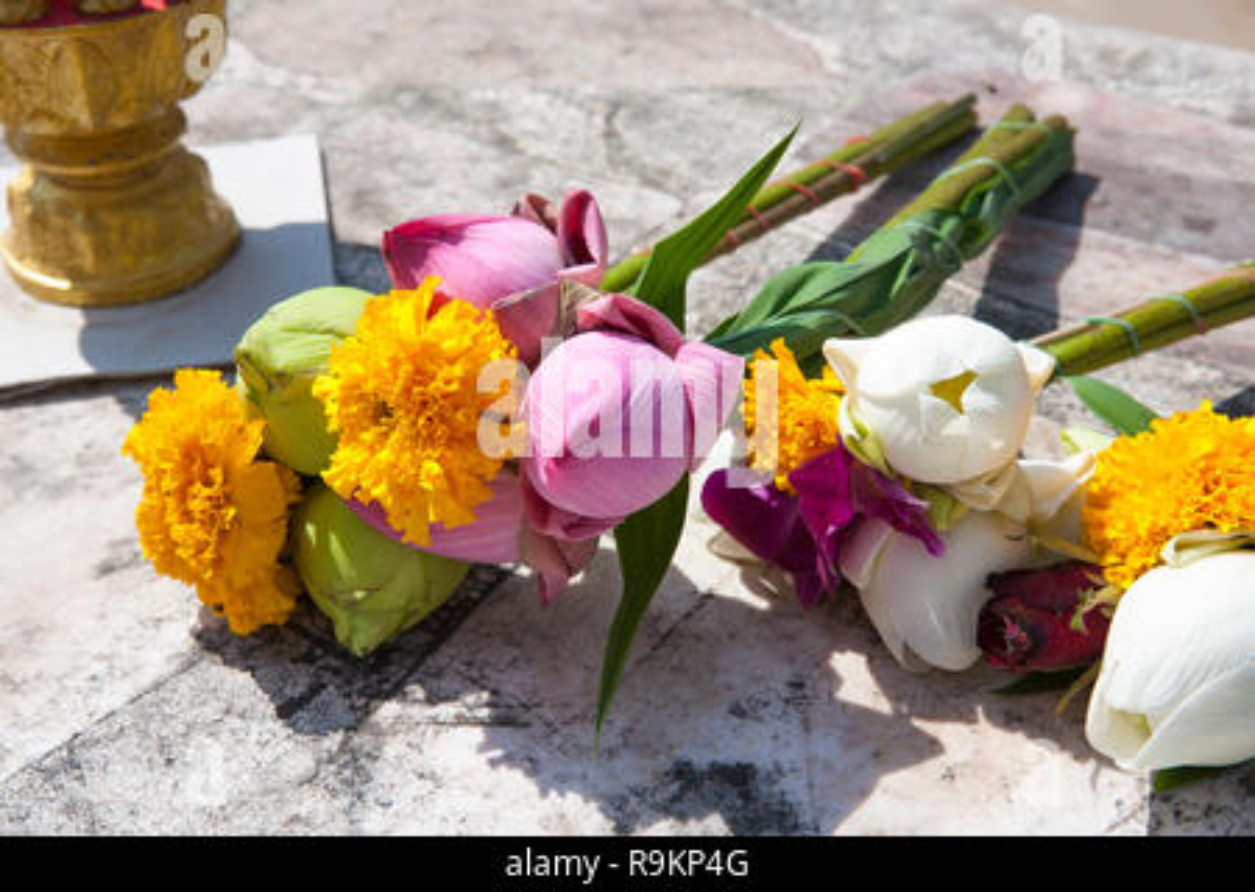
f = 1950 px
### Give your best guess for how wide the white lotus flower at (941, 397) is. Report lengths in mm. Number only.
46

### Please tell me the depth of the white lotus flower at (941, 397) as seen from the camera. Report lengths in mm. Number only.
476

### Please tell me the depth of the green lotus bud at (297, 369) as seen from the camera. Report lengths in mm. Number only.
496

### Report the depth value at the yellow marigold flower at (213, 500). Report lengths in mm. Number only.
499

### How long is the yellow marigold flower at (213, 500), in mm? Number only.
68

